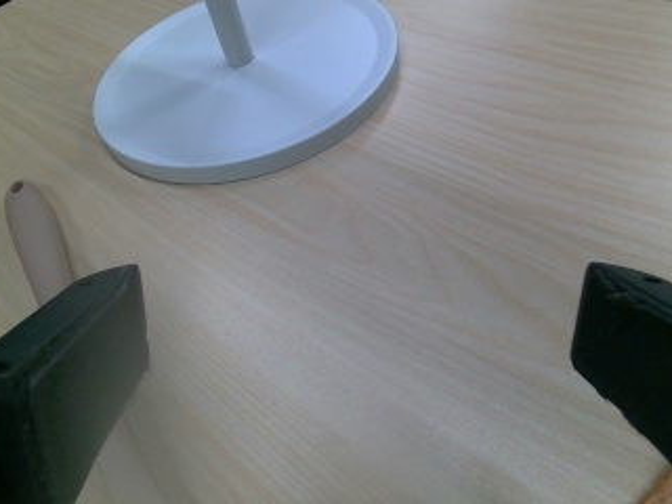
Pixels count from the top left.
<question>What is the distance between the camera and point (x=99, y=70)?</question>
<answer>0.350 m</answer>
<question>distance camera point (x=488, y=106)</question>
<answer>0.256 m</answer>
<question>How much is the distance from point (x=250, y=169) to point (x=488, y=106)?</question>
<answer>0.135 m</answer>
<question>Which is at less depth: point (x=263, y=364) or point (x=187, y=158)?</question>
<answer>point (x=263, y=364)</answer>
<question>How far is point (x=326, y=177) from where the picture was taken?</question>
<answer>0.241 m</answer>
